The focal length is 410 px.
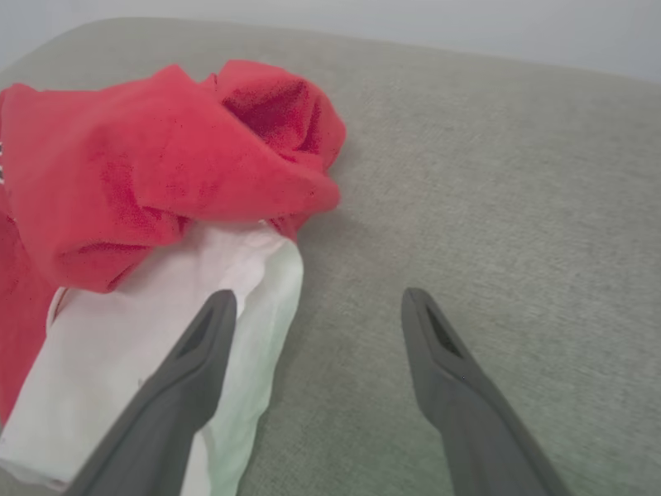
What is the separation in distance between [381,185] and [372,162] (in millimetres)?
20

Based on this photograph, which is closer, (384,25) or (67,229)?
(67,229)

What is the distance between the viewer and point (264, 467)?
0.167 metres

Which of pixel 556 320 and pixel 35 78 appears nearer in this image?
pixel 556 320

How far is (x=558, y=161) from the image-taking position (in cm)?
23.4

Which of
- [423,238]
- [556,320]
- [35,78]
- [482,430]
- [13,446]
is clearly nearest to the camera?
[482,430]

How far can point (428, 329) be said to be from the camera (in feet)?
0.311

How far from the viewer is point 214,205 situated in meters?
0.145

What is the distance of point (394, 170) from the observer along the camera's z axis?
243 millimetres

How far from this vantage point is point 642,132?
0.807ft

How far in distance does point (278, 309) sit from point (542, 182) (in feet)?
0.532

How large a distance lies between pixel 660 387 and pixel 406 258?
110 millimetres

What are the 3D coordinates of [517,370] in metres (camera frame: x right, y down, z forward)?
(0.075, 0.049, 0.171)

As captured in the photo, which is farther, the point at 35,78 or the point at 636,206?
the point at 35,78

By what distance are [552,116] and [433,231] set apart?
12.4cm

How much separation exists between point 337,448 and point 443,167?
0.159 m

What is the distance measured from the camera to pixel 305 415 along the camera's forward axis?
174 millimetres

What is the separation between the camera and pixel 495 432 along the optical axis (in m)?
0.073

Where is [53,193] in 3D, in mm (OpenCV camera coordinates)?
(-101, -20, 142)

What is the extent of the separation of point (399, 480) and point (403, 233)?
111 millimetres

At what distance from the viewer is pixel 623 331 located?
0.174m

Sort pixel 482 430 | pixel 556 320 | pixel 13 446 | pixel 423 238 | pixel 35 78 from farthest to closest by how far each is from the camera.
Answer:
pixel 35 78 > pixel 423 238 > pixel 556 320 > pixel 13 446 > pixel 482 430

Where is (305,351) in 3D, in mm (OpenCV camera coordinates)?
(-11, 47, 188)
